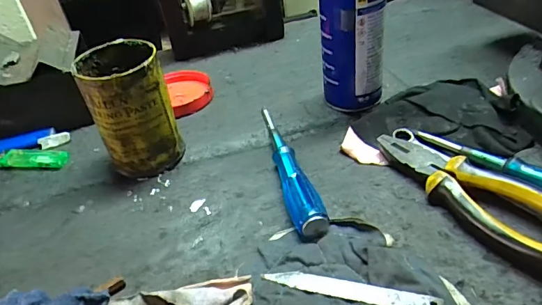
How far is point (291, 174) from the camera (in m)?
0.389
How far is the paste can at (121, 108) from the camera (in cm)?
41.3
